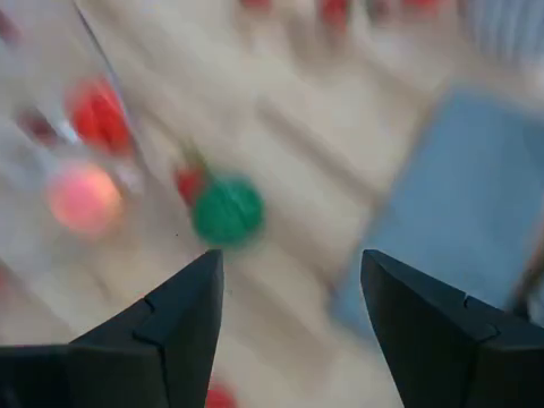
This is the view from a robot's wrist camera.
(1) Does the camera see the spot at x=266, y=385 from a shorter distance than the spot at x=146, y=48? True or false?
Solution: true
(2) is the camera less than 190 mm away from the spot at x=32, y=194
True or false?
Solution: false
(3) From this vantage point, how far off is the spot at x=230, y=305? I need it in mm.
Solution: 314
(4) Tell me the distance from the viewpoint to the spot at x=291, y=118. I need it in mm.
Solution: 342
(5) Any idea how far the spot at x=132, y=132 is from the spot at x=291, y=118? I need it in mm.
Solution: 149
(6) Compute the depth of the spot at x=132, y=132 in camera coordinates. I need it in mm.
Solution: 341
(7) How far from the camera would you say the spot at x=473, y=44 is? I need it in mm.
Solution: 352
